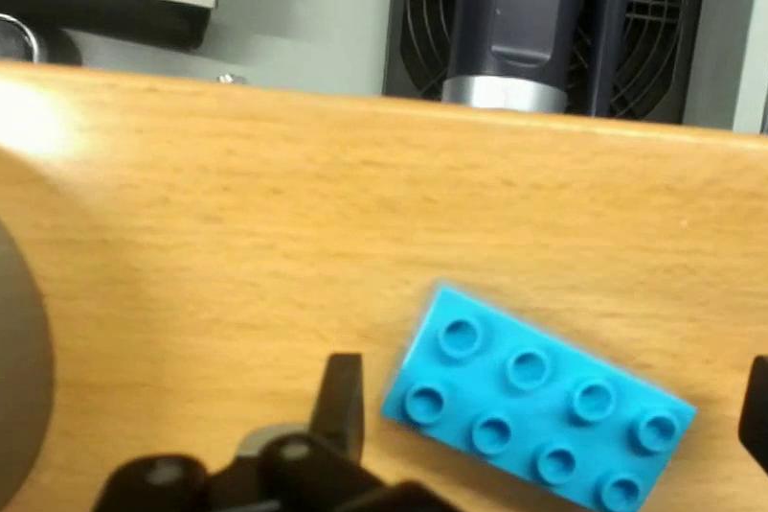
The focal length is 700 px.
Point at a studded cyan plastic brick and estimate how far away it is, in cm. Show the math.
Location: (536, 403)
Edges: (410, 347), (662, 470)
Size in the image = √((662 - 410)² + (470 - 347)²) = 280 px
True size ≈ 6.7 cm
Distance = focal length · true size / size in the image = 700 · 6.7 / 280 = 16.8 cm
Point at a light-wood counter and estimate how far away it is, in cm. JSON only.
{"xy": [215, 289], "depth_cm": 16.4}
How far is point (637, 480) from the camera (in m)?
0.166
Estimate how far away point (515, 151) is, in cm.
16.1
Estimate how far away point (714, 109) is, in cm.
26.6
